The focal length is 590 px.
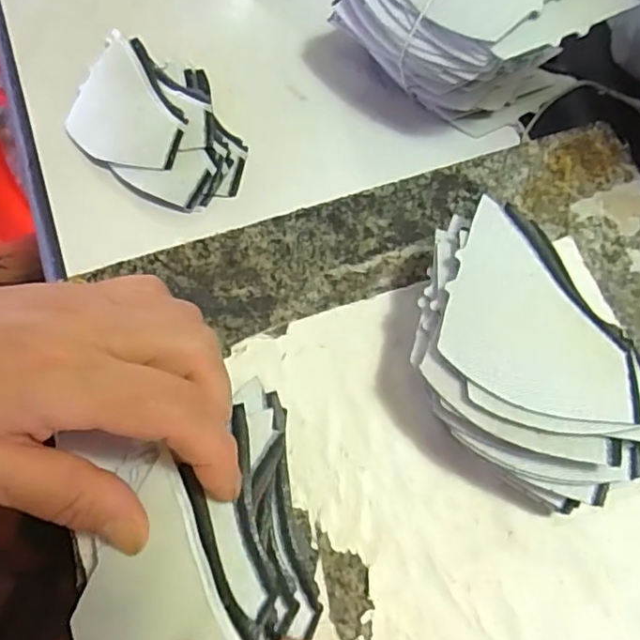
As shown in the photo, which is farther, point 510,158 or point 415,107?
point 415,107

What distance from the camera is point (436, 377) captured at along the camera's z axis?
0.220m

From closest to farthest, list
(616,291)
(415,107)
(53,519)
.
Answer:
(53,519) → (616,291) → (415,107)

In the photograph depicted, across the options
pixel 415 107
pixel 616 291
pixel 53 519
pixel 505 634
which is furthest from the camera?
pixel 415 107

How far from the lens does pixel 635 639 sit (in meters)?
0.229

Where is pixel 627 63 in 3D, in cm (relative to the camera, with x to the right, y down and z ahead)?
(18.0, -15.1, 34.0)

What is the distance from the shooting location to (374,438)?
253mm

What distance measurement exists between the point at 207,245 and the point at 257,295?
35mm

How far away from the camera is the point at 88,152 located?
1.059 ft

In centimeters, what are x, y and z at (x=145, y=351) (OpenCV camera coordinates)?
(-6.0, 1.1, 20.3)

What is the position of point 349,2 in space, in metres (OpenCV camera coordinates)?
(0.015, -0.167, 0.301)

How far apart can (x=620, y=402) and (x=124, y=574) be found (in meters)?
0.186

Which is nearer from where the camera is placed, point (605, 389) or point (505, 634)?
point (605, 389)

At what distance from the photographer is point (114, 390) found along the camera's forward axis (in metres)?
0.190

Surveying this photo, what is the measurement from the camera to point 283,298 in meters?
0.274

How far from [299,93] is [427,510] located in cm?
24.0

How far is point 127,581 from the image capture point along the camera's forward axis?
217 millimetres

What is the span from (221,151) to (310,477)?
0.599ft

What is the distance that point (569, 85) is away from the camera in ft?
1.084

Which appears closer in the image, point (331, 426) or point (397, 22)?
point (331, 426)

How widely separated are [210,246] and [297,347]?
66 mm

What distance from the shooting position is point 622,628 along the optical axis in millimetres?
230

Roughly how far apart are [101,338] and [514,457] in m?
0.152
